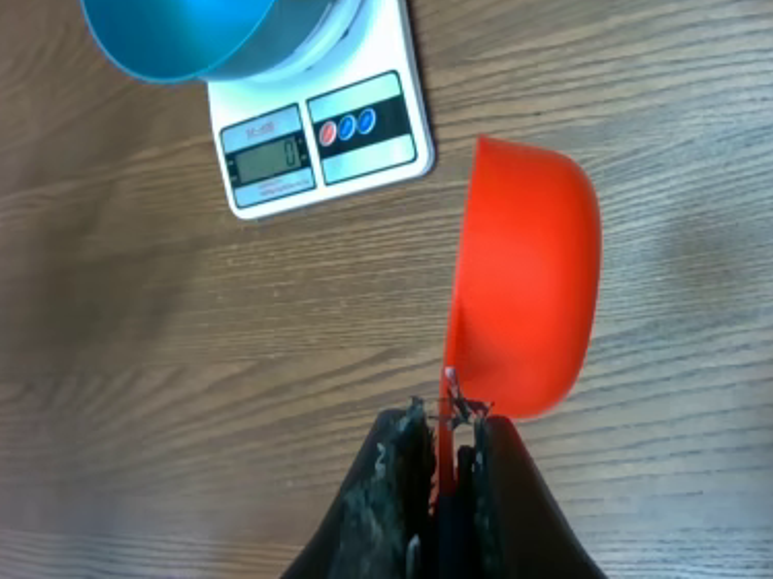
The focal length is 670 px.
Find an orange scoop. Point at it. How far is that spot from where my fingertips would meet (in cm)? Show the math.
Where the fingertips would meet: at (464, 451), depth ≈ 9.5 cm
Orange scoop: at (528, 250), depth ≈ 12.6 cm
Forward = object depth − fingertip depth = 12.6 − 9.5 = 3.1 cm
Right of the fingertips ≈ 1.2 cm
Down from the fingertips ≈ -2.6 cm
Total distance = √(forward² + right² + down²) = √(3.1² + 1.2² + (-2.6)²) = 4.2 cm
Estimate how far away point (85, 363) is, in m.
0.53
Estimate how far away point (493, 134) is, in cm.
38.5
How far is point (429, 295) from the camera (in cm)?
39.8
